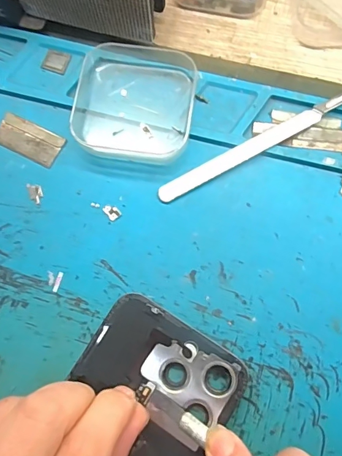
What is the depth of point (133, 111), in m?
0.22
